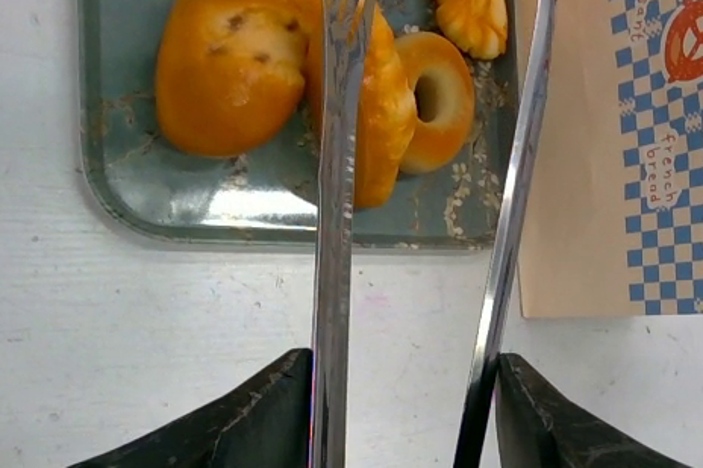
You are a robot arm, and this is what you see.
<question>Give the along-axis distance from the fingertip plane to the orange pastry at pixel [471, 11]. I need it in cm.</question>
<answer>35.7 centimetres</answer>
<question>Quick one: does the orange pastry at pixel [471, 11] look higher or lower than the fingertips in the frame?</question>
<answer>higher</answer>
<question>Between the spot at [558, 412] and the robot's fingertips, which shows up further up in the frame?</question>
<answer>the robot's fingertips</answer>
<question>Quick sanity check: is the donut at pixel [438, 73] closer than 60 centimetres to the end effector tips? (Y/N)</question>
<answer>Y</answer>
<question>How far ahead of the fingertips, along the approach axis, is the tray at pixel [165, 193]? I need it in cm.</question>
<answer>18.0 centimetres</answer>
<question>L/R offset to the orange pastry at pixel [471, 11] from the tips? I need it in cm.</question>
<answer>right: 3.7 centimetres</answer>
